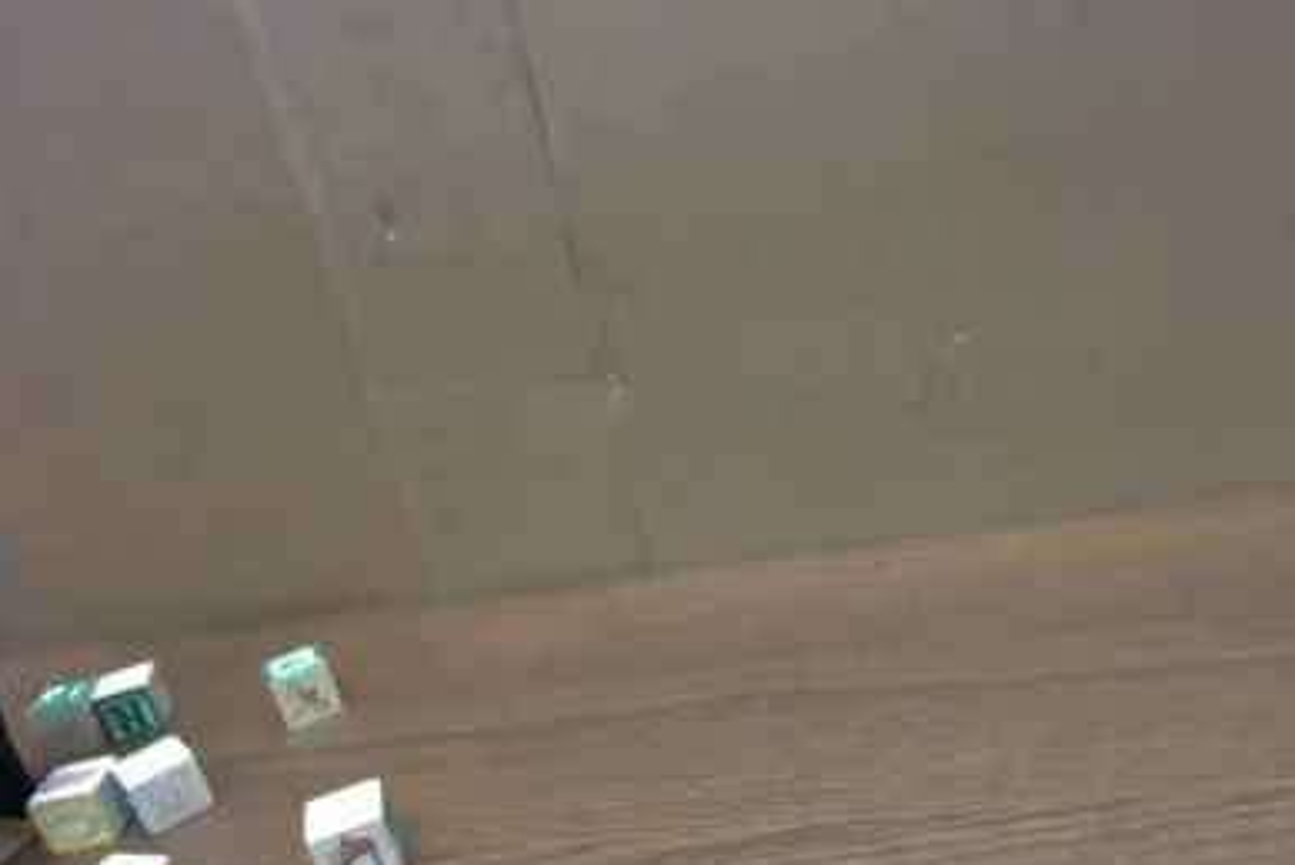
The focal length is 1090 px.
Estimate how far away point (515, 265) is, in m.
0.584
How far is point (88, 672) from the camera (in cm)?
70.0
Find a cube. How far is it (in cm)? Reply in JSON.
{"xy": [352, 823], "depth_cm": 41.8}
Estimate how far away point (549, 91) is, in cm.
54.1
